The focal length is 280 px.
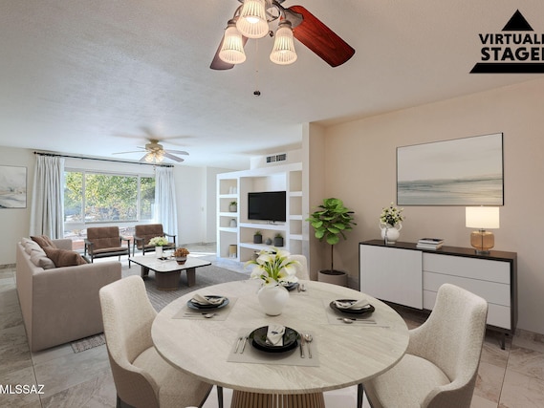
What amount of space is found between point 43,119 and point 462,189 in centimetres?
549

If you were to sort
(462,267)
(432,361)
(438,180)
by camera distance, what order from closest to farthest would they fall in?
(432,361) < (462,267) < (438,180)

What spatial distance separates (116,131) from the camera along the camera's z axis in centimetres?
445

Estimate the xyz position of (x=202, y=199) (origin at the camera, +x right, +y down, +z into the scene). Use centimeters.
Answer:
(-225, -15, 886)

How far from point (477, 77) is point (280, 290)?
286cm

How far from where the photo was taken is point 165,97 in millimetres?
3104

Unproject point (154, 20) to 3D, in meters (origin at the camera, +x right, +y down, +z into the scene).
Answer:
(-0.76, -1.19, 1.78)

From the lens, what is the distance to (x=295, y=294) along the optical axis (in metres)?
1.80

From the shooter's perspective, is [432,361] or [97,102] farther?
[97,102]

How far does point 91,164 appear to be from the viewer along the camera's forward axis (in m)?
6.71

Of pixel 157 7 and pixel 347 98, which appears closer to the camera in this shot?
pixel 157 7

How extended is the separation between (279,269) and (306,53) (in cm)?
173

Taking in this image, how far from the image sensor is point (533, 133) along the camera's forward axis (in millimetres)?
2778

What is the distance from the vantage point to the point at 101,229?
5808 millimetres

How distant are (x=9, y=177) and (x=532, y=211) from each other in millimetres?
8431

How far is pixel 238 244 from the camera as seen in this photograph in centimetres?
594

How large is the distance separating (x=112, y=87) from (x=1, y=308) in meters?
3.13

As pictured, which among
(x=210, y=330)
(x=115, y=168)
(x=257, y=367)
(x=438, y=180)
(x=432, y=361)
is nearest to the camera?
(x=257, y=367)

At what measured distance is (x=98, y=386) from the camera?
200cm

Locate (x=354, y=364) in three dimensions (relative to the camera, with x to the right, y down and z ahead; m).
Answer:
(0.30, 0.59, 1.02)

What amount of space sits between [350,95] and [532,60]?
60.1 inches

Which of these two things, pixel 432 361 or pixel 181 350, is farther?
pixel 432 361

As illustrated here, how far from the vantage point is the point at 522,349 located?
2.59 m
